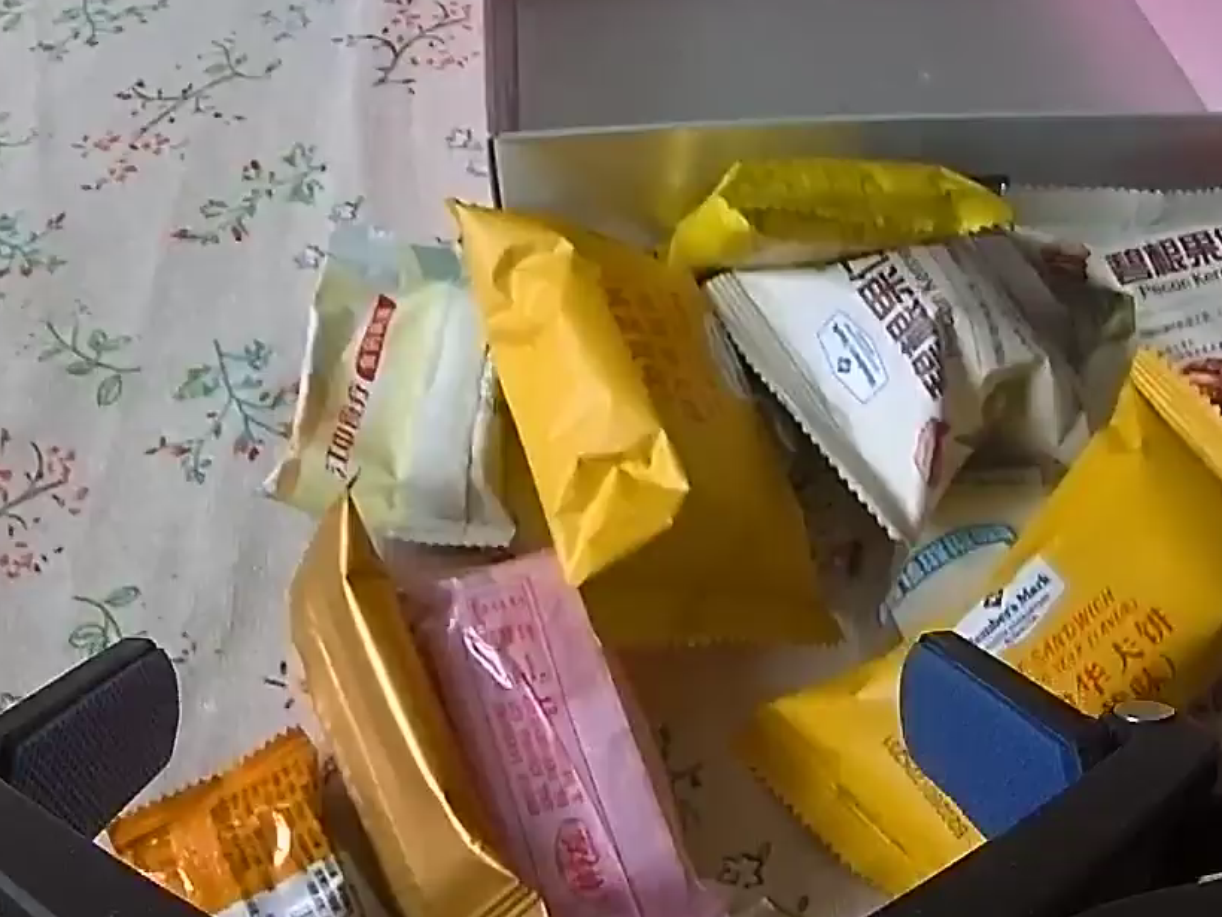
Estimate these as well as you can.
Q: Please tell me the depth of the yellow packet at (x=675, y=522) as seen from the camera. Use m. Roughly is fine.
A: 0.20
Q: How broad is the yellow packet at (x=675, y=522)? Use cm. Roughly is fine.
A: 5
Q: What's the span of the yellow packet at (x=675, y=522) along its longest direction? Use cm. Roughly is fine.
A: 9
